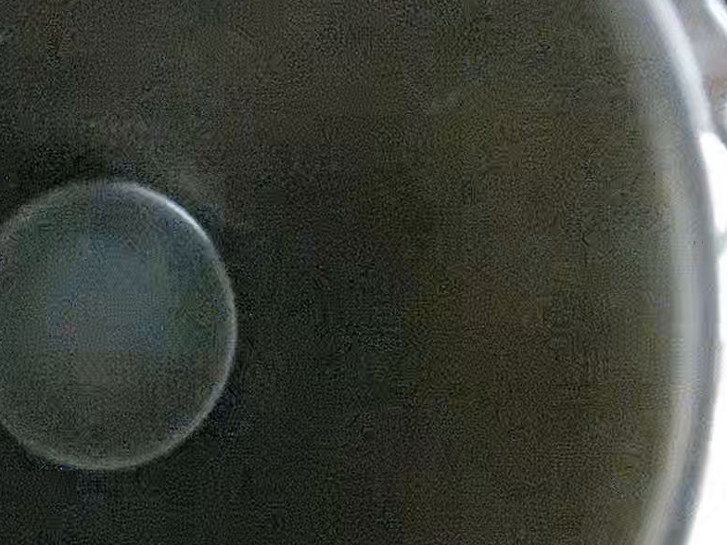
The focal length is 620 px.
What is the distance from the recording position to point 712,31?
0.613 feet

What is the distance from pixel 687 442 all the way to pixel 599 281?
16 mm

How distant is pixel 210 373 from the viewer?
0.13 m

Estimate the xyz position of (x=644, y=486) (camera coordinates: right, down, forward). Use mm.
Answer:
(26, 20, 67)

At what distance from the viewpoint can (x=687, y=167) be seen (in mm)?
68

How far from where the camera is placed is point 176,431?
0.425 feet

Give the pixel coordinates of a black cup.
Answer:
(101, 324)

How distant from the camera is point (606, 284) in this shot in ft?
0.24

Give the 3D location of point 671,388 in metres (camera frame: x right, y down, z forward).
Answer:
(0.028, 0.011, 0.069)

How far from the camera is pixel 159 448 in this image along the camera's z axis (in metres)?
0.13

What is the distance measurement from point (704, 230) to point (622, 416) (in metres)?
0.02

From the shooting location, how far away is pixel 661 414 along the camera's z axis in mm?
69

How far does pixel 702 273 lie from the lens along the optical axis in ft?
0.23
